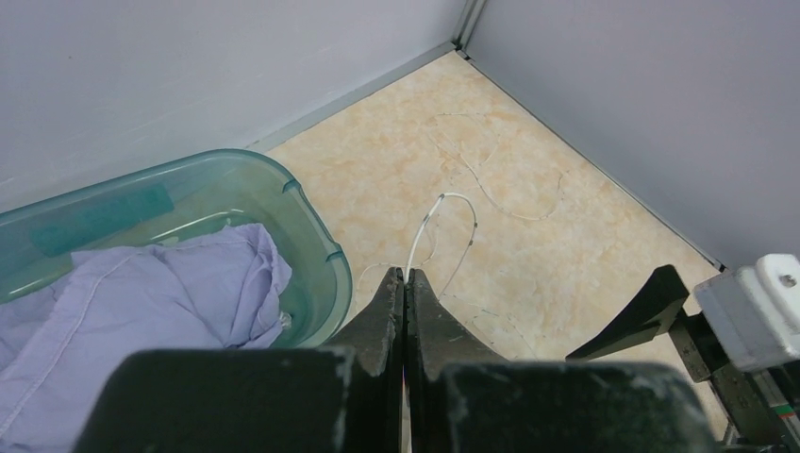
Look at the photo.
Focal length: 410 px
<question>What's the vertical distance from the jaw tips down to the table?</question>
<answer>The drop is 13.3 inches.</answer>
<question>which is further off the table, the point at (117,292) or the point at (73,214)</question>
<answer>The point at (117,292) is higher.</answer>
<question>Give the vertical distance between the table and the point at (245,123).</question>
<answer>Its height is 1.0 inches.</answer>
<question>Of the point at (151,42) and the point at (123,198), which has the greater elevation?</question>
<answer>It's the point at (151,42).</answer>
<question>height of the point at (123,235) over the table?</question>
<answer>Its height is 0.8 inches.</answer>
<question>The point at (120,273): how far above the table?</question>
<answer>It's 3.8 inches up.</answer>
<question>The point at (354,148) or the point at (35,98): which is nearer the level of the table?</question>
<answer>The point at (354,148) is lower.</answer>
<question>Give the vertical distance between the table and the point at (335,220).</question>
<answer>It's 0.0 inches up.</answer>
